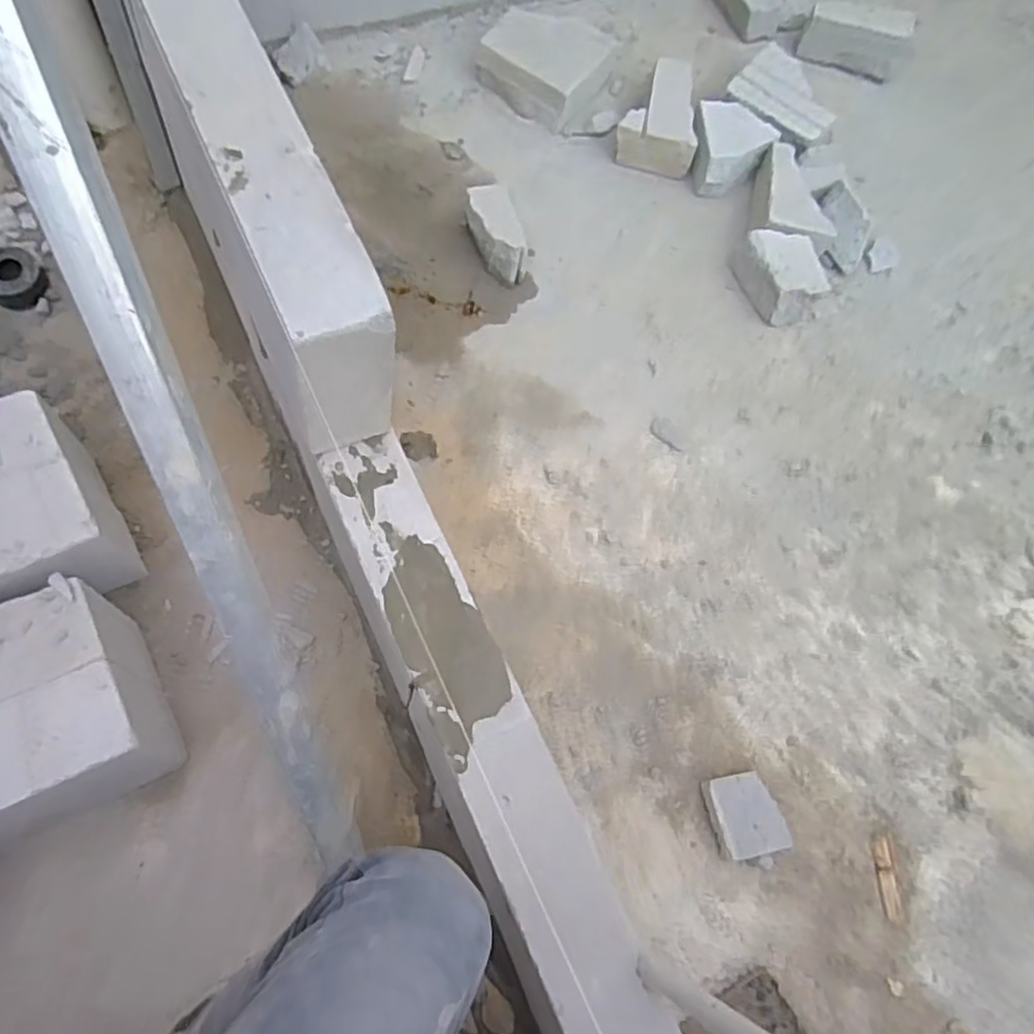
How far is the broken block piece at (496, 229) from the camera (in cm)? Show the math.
Edges: (475, 186), (515, 285)
Actual size ~ 17.8 cm
Size in the image = sqrt((515 - 475)**2 + (285 - 186)**2) = 107 px
Focal length ~ 680 px
Distance = focal length * actual size / size in the image = 680 * 17.8 / 107 = 113.1 cm
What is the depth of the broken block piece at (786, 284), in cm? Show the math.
Edges: (752, 230), (798, 322)
Actual size ~ 17.6 cm
Size in the image = sqrt((798 - 752)**2 + (322 - 230)**2) = 103 px
Distance = focal length * actual size / size in the image = 680 * 17.6 / 103 = 116.2 cm
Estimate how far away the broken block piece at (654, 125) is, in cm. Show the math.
Edges: (665, 57), (666, 177)
Actual size ~ 21.9 cm
Size in the image = sqrt((666 - 665)**2 + (177 - 57)**2) = 120 px
Distance = focal length * actual size / size in the image = 680 * 21.9 / 120 = 124.1 cm
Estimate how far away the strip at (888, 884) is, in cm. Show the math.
Edges: (878, 835), (896, 924)
Actual size ~ 11.9 cm
Size in the image = sqrt((896 - 878)**2 + (924 - 835)**2) = 91 px
Distance = focal length * actual size / size in the image = 680 * 11.9 / 91 = 88.9 cm
